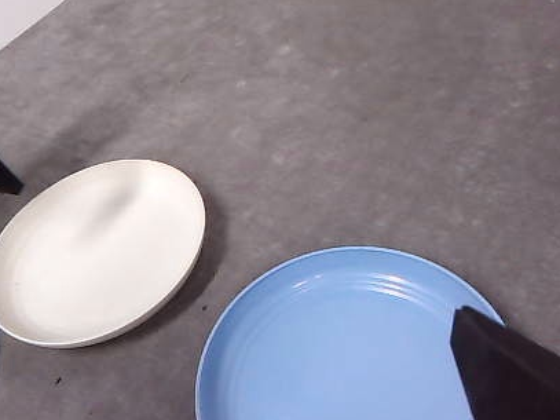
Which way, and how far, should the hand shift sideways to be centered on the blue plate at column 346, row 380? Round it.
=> right: 0.08m
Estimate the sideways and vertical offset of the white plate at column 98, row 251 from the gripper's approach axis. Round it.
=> left: 0.11m / down: 0.19m
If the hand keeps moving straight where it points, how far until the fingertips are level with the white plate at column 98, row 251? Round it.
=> 0.39m
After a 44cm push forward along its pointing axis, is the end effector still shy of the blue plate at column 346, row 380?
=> nope
